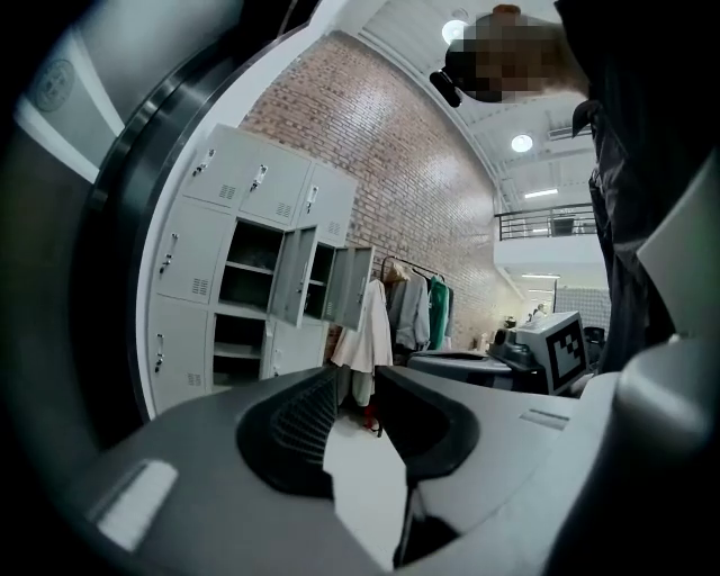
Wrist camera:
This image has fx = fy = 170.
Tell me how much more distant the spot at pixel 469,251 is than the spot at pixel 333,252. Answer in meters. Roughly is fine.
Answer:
2.2m
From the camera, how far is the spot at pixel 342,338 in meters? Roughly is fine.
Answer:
1.3m
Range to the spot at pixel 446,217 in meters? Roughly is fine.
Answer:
2.5m
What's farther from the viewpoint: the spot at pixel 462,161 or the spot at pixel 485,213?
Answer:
the spot at pixel 485,213
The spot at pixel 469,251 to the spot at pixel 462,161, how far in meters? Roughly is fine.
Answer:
2.2m
